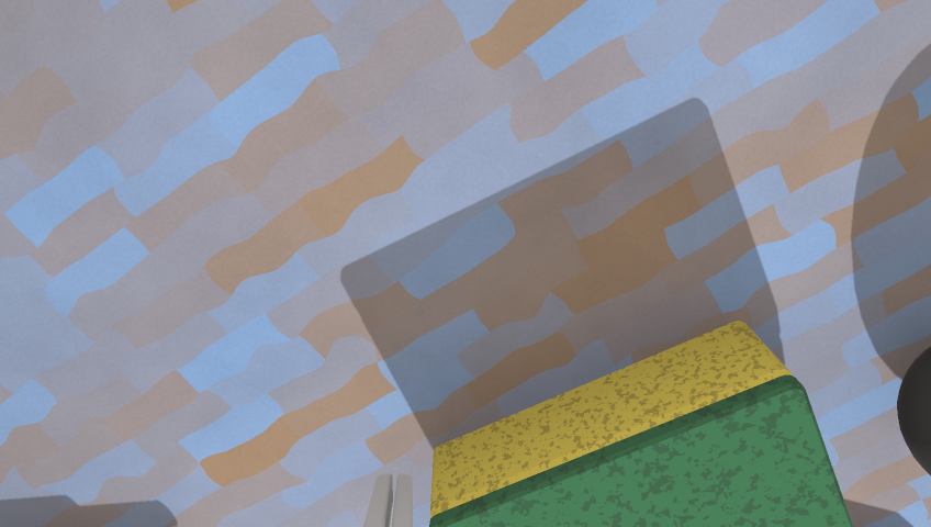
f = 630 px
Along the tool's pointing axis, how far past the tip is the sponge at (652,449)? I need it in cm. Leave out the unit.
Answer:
3.7
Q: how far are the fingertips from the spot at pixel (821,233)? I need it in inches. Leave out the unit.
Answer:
5.6
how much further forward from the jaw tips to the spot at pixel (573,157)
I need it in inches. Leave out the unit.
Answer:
2.9
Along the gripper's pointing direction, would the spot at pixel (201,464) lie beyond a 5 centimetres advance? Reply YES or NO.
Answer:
YES.
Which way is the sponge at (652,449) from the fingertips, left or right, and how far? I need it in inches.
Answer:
right 2.5
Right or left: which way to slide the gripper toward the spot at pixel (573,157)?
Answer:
right
